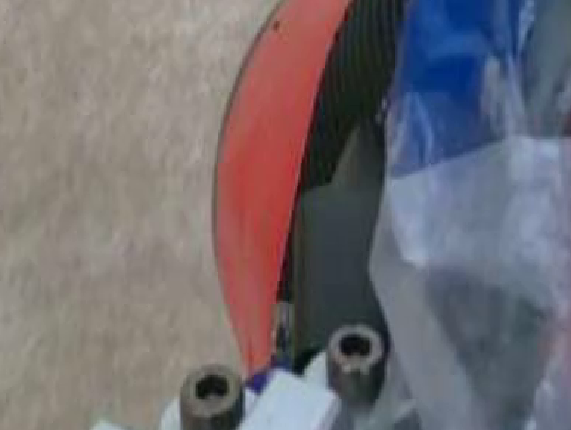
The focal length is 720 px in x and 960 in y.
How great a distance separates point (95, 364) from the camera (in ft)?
1.645

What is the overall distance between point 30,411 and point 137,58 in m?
0.210

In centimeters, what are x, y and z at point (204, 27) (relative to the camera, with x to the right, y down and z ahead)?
(-6.5, -11.4, 58.2)

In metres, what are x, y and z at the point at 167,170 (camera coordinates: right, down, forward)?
(-0.089, -0.026, 0.552)

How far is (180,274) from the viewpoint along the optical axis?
538mm

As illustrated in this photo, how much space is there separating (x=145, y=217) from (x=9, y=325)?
0.108 m

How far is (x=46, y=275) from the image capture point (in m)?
0.502

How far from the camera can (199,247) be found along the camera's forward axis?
0.549 meters

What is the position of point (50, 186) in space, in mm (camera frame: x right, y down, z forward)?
(-165, -15, 517)

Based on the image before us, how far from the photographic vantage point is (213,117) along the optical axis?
57.1 cm

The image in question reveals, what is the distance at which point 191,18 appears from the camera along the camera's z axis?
58.2cm

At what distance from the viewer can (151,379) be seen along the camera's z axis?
513 millimetres

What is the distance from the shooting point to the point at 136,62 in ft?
1.843

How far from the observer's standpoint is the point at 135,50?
1.848 ft
